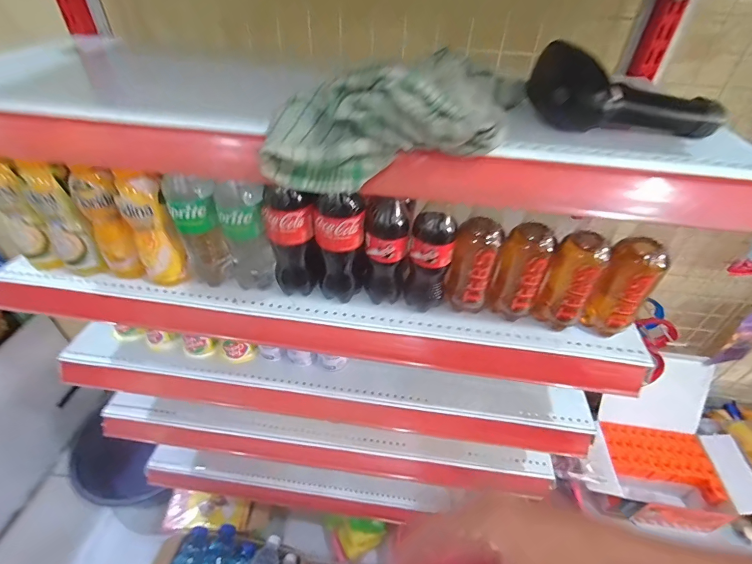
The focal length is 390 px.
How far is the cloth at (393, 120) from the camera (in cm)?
32.1
